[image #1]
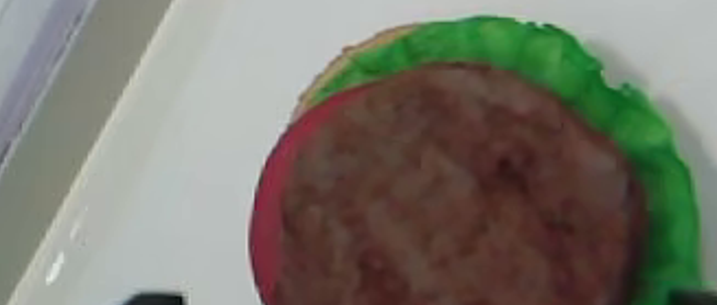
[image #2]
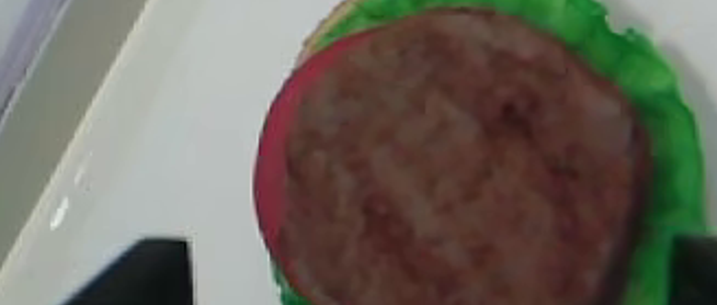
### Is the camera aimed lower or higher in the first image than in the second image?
higher

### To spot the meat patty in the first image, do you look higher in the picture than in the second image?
no

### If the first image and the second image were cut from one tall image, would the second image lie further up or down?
down

